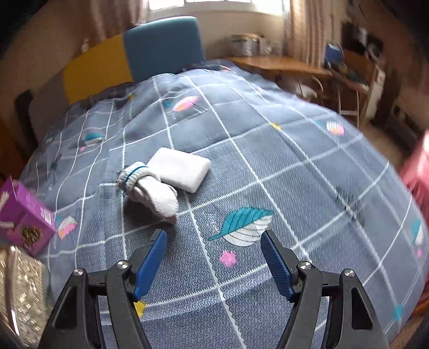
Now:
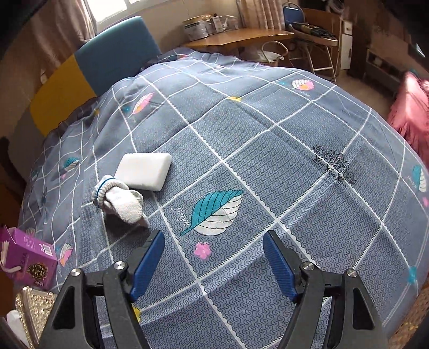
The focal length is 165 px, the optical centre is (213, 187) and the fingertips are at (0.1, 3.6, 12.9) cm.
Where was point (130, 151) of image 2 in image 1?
[166, 145]
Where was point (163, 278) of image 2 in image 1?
[181, 278]
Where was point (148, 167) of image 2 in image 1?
[186, 166]
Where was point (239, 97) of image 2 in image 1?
[279, 125]
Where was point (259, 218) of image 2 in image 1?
[284, 239]
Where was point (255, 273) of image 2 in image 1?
[273, 287]
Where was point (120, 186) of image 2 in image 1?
[155, 177]
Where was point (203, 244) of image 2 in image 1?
[230, 253]
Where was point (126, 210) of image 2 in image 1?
[163, 203]
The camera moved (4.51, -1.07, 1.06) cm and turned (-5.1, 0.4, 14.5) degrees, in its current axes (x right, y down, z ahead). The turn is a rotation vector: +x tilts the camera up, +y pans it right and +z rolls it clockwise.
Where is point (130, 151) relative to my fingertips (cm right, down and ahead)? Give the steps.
Same point in image 1: (166, 145)
Lens distortion: too large to triangulate
Depth ≈ 28.1 cm
Right of the camera ≈ -15.8 cm
Down from the camera ≈ -7.0 cm
Offset = (right, down, depth) - fingertips = (-15.8, -7.0, 28.1) - (0.1, 3.6, 12.9) = (-15.9, -10.6, 15.2) cm
If I closed now, would that point be between the fingertips? no
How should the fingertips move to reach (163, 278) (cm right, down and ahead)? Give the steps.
Same point in image 1: (181, 278)
Lens distortion: too large to triangulate
Depth ≈ 16.3 cm
Right of the camera ≈ -5.7 cm
Down from the camera ≈ 10.5 cm
Offset = (right, down, depth) - fingertips = (-5.7, 10.5, 16.3) - (0.1, 3.6, 12.9) = (-5.8, 6.9, 3.4) cm
If I closed now, would that point be between the fingertips? no
